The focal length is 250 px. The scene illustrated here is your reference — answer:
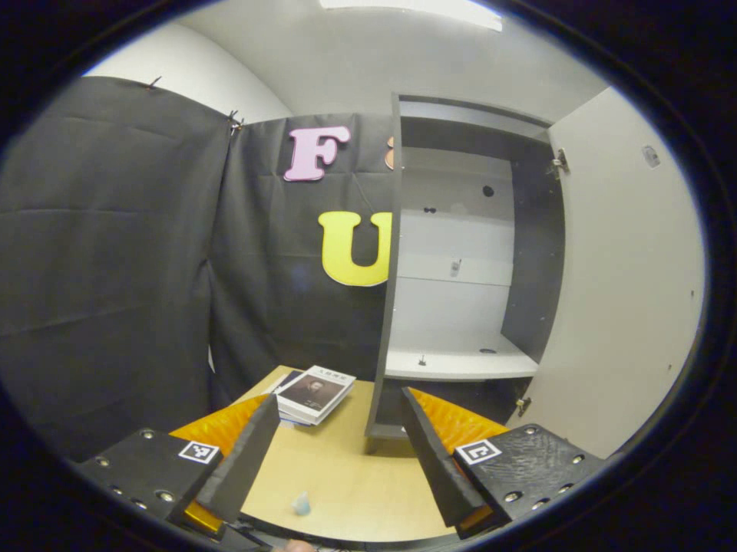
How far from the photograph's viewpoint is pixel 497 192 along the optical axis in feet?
2.154

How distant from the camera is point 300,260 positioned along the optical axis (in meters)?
0.950

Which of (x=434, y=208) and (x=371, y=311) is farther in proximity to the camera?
(x=371, y=311)

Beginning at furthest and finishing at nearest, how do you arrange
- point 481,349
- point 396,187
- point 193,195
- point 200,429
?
1. point 193,195
2. point 481,349
3. point 396,187
4. point 200,429

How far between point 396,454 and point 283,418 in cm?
35.6

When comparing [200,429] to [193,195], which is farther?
[193,195]

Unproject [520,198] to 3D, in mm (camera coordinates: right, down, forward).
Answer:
(463, -260, 596)

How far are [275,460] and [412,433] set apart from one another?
2.009 feet

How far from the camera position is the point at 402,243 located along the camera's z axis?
0.708 m

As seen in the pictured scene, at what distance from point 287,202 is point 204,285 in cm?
55.4

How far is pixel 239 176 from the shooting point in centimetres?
95.7

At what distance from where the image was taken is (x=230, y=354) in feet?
3.174

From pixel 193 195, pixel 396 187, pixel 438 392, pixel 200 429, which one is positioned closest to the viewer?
pixel 200 429

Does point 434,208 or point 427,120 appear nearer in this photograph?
point 427,120

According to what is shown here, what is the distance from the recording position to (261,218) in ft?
3.187

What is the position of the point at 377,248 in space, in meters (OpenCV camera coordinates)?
(0.034, -0.119, 0.916)

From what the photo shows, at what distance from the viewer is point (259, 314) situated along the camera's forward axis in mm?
972

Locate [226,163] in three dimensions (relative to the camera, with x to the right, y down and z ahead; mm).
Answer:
(-690, -653, 959)

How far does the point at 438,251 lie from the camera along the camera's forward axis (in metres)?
0.698

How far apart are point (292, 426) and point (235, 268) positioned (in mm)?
753

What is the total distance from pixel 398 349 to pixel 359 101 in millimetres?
2854

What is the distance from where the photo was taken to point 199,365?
823 millimetres

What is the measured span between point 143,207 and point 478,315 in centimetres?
125.2
